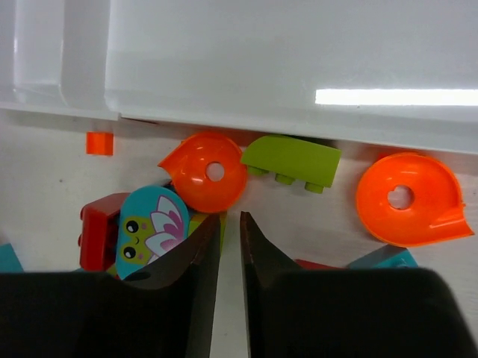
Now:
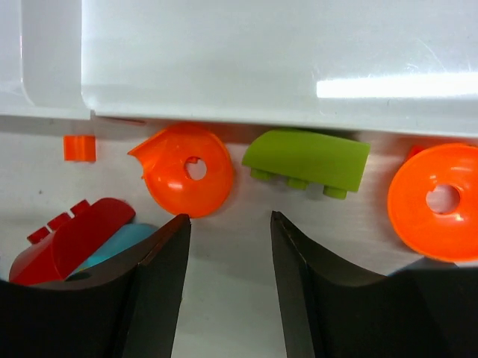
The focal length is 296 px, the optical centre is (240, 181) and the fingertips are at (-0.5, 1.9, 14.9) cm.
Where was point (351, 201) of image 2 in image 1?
[328, 197]
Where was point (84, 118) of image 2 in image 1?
[112, 118]
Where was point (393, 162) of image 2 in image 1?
[363, 166]
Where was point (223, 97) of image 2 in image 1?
[227, 105]
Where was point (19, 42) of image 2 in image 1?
[60, 48]
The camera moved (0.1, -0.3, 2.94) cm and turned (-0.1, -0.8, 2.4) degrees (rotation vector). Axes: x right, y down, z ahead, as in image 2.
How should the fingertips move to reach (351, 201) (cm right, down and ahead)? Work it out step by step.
Same point in image 1: (328, 197)
Lens distortion: small
Without the rotation = (328, 197) rotated by (0.1, 0.8, -2.4) degrees = (333, 193)
Disparity in x = 333 - 351 = -18 px
Pixels from centre = 333 - 240 = 93 px
Depth = (focal length * move right - pixels from centre * move ahead) / disparity = (296 * 0.1 - 93 * 2.94) / (-18) = (29.6 - 273.42) / (-18) = -243.82 / (-18) = 13.5 cm
Right of the camera = (x - centre x) * depth / focal length = (351 - 240) * 13.5 / 296 = 5.1 cm
Down from the camera = (y - centre y) * depth / focal length = (201 - 181) * 13.5 / 296 = 0.9 cm
From the fingertips = (right, down, depth) - fingertips = (5.1, 0.9, 13.5) - (-0.5, 1.9, 14.9) = (5.6, -1.0, -1.4) cm
Between the fingers? no
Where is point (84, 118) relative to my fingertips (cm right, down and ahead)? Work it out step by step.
Same point in image 1: (112, 118)
Lens distortion: small
Without the rotation = (112, 118) rotated by (0.1, 0.8, -2.4) degrees = (114, 123)
Disparity in x = 114 - 84 = 30 px
Pixels from centre = 114 - 240 = -126 px
Depth = (focal length * move right - pixels from centre * move ahead) / disparity = (296 * 0.1 - (-126) * 2.94) / 30 = (29.6 - (-370.44)) / 30 = 400.04 / 30 = 13.3 cm
Right of the camera = (x - centre x) * depth / focal length = (84 - 240) * 13.3 / 296 = -7.0 cm
Down from the camera = (y - centre y) * depth / focal length = (118 - 181) * 13.3 / 296 = -2.8 cm
From the fingertips = (right, down, depth) - fingertips = (-7.0, -2.8, 13.3) - (-0.5, 1.9, 14.9) = (-6.5, -4.7, -1.6) cm
Between the fingers? no
